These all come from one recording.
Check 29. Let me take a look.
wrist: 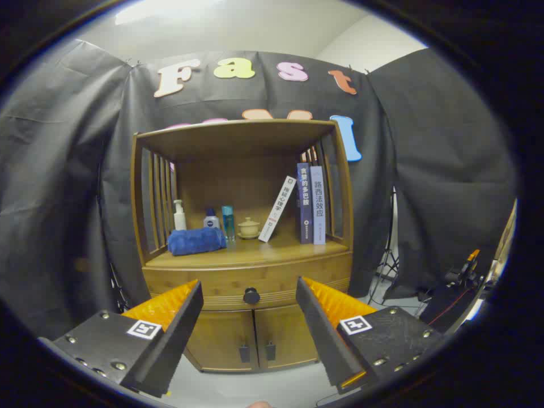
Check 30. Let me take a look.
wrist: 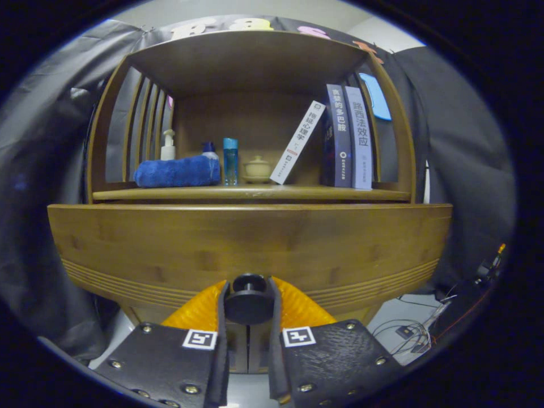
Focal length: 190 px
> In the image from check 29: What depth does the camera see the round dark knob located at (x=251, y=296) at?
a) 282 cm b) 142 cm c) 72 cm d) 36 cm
d
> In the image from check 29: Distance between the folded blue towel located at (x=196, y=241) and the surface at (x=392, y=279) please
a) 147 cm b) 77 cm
a
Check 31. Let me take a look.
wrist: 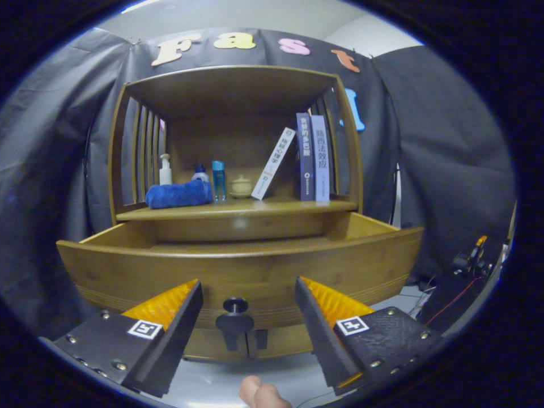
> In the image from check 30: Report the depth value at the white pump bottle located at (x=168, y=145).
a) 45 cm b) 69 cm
a
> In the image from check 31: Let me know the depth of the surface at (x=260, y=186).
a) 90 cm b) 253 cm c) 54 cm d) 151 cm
c
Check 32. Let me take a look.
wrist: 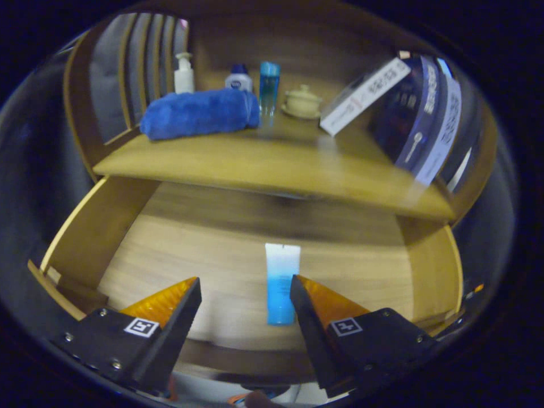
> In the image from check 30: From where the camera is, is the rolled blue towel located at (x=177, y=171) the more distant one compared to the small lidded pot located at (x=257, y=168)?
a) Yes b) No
b
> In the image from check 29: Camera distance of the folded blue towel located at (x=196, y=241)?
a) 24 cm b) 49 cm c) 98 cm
b
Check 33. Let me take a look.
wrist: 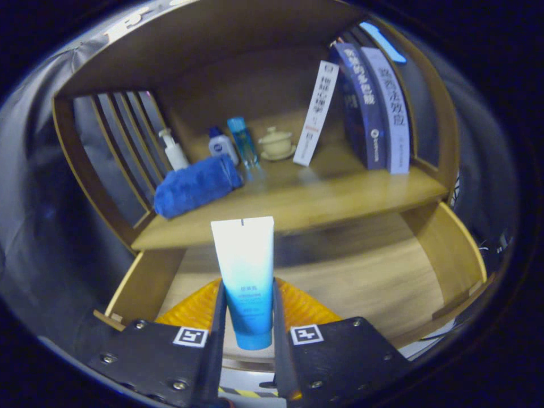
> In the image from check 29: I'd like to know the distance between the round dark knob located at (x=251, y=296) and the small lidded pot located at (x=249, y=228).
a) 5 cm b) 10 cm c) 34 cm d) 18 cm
c
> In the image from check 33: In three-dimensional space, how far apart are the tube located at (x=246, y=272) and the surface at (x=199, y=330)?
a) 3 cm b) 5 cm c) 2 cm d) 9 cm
b
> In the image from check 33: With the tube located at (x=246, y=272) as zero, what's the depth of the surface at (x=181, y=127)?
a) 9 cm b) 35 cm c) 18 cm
b
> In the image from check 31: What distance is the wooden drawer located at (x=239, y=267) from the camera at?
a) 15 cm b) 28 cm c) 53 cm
a
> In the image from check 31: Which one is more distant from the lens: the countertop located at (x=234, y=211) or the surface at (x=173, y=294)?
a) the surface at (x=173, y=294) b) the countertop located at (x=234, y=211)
b
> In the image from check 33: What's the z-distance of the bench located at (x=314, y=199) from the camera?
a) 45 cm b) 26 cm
b
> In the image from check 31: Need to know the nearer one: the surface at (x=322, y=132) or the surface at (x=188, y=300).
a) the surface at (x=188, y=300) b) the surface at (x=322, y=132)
a
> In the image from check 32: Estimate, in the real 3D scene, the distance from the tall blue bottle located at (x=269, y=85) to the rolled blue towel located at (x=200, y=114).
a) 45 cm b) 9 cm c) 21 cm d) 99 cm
c
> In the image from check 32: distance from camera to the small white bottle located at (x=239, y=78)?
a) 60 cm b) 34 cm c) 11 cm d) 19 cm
b
